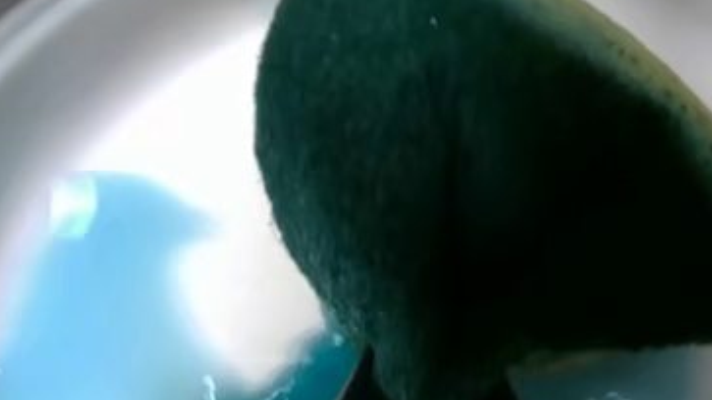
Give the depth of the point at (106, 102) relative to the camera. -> 4.0 in or so.
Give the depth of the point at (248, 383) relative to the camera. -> 4.3 in or so.
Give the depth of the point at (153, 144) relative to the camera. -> 4.1 in or so.
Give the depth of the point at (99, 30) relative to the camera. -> 3.8 in or so.
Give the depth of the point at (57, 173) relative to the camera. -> 4.0 in or so.
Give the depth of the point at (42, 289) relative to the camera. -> 4.0 in or so.
